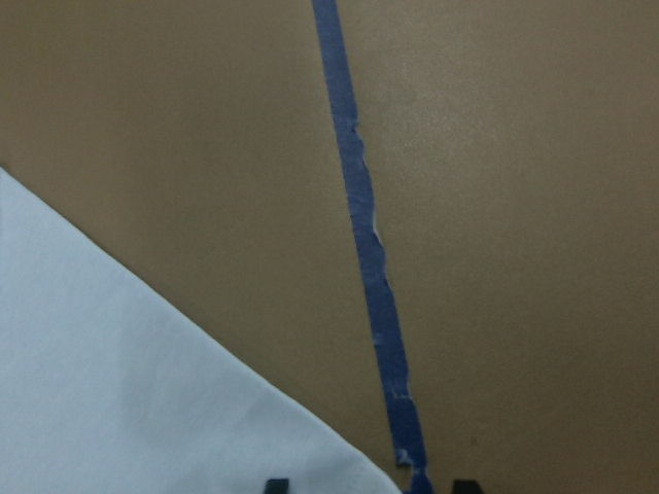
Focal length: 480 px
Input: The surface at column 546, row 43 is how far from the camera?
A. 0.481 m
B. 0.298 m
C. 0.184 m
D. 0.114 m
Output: C.
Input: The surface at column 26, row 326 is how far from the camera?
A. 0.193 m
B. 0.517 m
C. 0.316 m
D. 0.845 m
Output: A.
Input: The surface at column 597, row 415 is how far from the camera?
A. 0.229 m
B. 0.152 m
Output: B.
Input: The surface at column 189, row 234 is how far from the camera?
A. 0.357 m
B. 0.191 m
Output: B.
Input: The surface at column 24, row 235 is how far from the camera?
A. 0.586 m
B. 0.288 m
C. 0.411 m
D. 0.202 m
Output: D.
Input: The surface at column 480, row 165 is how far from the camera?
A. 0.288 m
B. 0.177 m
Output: B.
